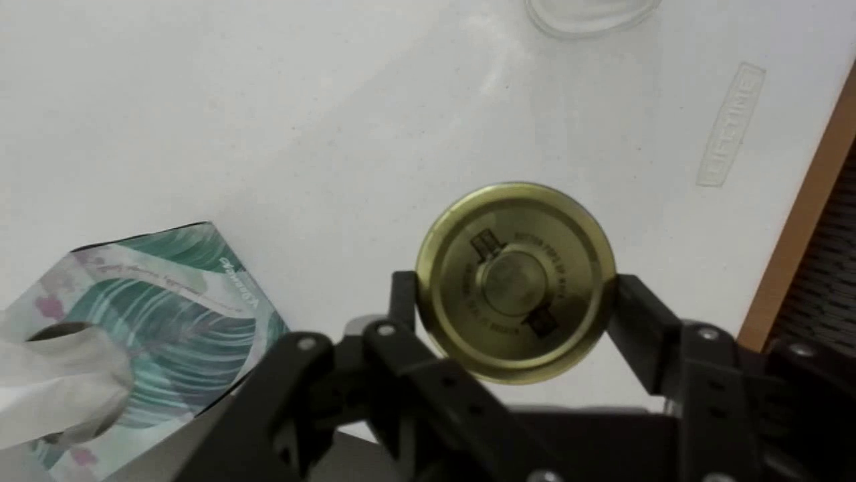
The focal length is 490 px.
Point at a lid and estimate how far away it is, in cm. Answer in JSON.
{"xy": [515, 284], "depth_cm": 16.2}
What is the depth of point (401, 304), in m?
0.136
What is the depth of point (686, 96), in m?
0.311
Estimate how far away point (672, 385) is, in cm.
12.4
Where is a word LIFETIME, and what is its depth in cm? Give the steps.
Location: (733, 124)
Edges: (715, 120), (746, 133)
Span in pixels = sqrt((746 - 715)**2 + (133 - 120)**2) = 34 px
Physical span ~ 2.1 cm
Distance = focal length * physical span / span in pixels = 490 * 2.1 / 34 = 30.3 cm
